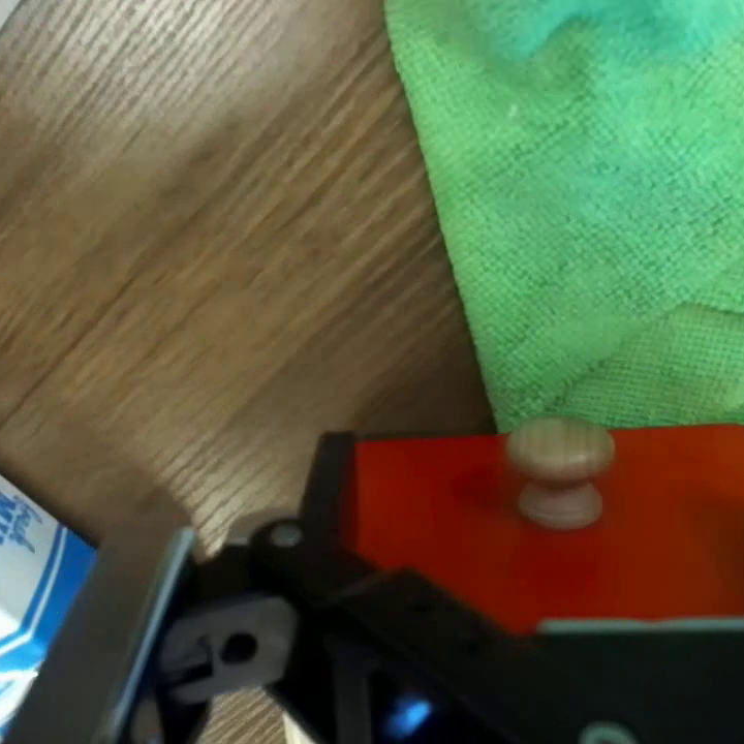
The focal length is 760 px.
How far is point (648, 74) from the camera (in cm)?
17.2
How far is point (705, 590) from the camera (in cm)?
14.3
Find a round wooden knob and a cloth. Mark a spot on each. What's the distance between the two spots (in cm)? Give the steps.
Round wooden knob: at (558, 447), depth ≈ 16.5 cm
Cloth: at (710, 251), depth ≈ 19.2 cm
Gap in the image plane ≈ 6.4 cm
Depth gap = 19.2 - 16.5 = 2.7 cm
Distance = √(gap in the image plane² + depth gap²) = √(6.4² + 2.7²) = 6.9 cm
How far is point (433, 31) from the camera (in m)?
0.17
